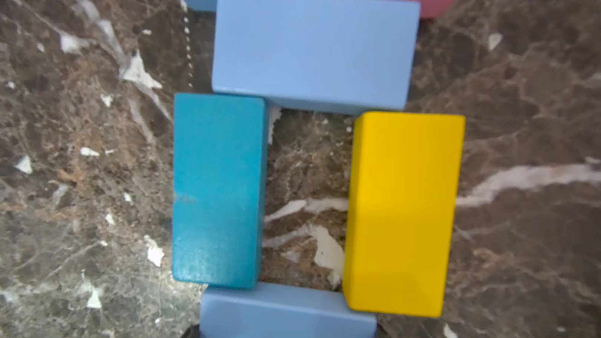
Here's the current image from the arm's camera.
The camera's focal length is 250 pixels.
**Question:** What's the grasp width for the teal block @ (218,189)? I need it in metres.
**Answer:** I'd put it at 0.031 metres.

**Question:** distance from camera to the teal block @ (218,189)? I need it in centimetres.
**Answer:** 8.3 centimetres or so.

